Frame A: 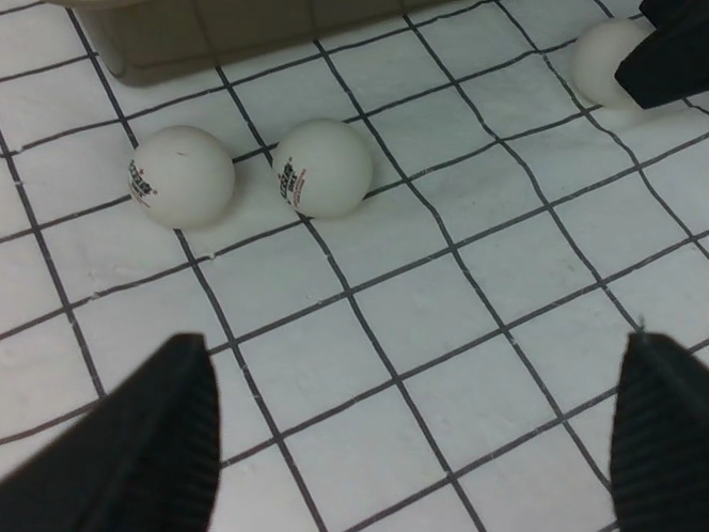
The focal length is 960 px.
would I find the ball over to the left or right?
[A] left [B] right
A
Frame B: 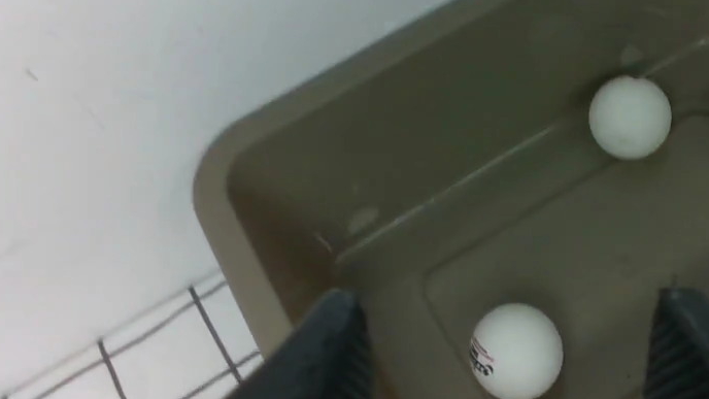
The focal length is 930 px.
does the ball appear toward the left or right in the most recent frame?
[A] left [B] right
B
